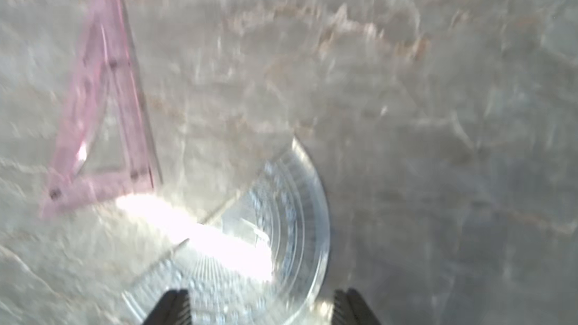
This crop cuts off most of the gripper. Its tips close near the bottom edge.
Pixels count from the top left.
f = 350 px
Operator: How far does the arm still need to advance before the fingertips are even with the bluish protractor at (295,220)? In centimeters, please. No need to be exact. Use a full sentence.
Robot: The gripper's remaining advance to be level with the bluish protractor at (295,220) is 5cm.
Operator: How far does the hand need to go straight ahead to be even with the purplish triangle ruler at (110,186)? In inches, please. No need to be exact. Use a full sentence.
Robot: The approach-axis offset between the TCP and the purplish triangle ruler at (110,186) is 3in.
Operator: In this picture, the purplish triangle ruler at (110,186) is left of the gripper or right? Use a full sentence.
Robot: Horizontally, the purplish triangle ruler at (110,186) is offset from the gripper to the left.
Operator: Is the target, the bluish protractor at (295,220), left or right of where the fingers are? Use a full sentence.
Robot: Measured against the claw, the bluish protractor at (295,220) lies right.
